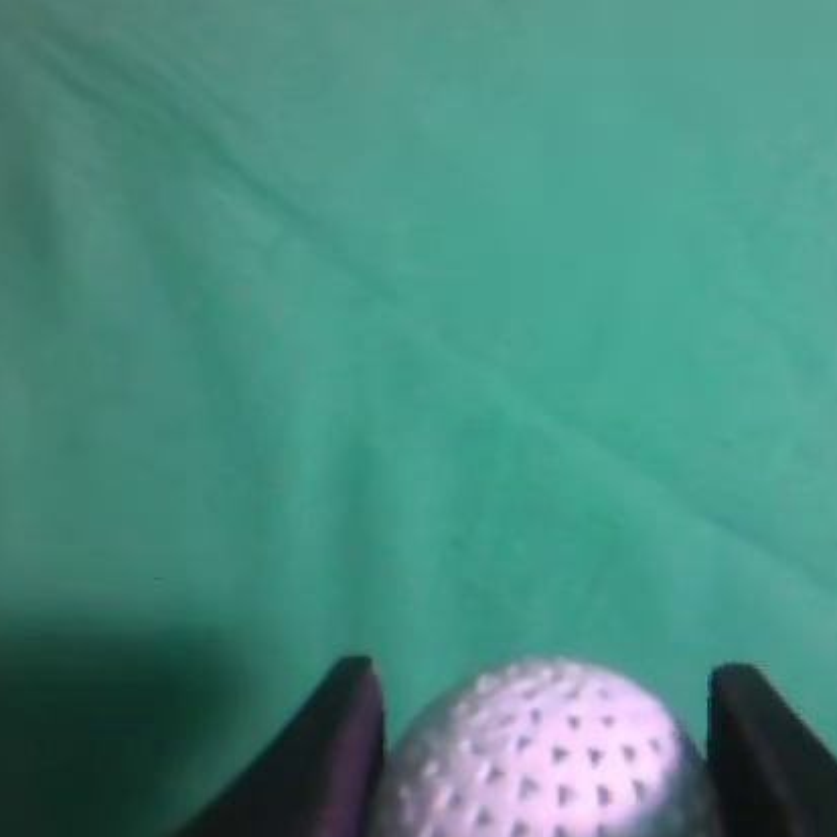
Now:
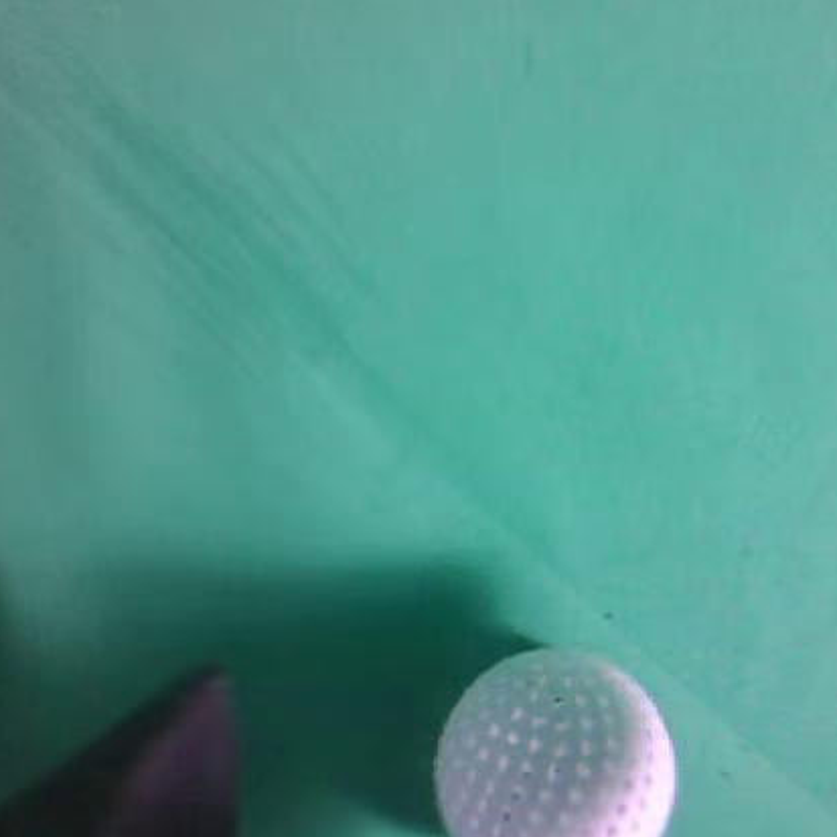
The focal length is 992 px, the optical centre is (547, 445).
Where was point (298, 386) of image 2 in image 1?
[199, 202]
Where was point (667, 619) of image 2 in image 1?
[491, 343]
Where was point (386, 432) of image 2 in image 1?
[267, 229]
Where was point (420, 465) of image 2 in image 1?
[295, 250]
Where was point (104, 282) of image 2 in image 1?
[49, 144]
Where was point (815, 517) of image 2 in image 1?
[591, 251]
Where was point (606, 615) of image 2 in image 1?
[446, 346]
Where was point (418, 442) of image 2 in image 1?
[292, 234]
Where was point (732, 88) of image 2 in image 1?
out of view
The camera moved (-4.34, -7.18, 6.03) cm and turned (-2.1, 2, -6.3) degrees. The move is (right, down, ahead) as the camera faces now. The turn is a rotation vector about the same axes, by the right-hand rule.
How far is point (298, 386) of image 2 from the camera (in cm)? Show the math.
Match in image 1: (199, 202)
Lens distortion: small
Corrected for the turn = (199, 202) rotated by (2.1, -2, 6.3) degrees = (187, 120)
Disparity in y = 120 − 386 = -266 px
Pixels from centre = 120 − 445 = -325 px
Depth = (focal length × move down − pixels from centre × move ahead) ÷ disparity = (992 × (-7.18) − (-325) × 6.03) ÷ (-266) = (-7122.56 − (-1959.75)) ÷ (-266) = -5162.81 ÷ (-266) = 19.4 cm
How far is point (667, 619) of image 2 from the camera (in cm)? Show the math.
Match in image 1: (491, 343)
Lens distortion: small
Corrected for the turn = (491, 343) rotated by (2.1, -2, 6.3) degrees = (470, 298)
Disparity in y = 298 − 619 = -321 px
Pixels from centre = 298 − 445 = -147 px
Depth = (focal length × move down − pixels from centre × move ahead) ÷ disparity = (992 × (-7.18) − (-147) × 6.03) ÷ (-321) = (-7122.56 − (-886.41)) ÷ (-321) = -6236.15 ÷ (-321) = 19.4 cm
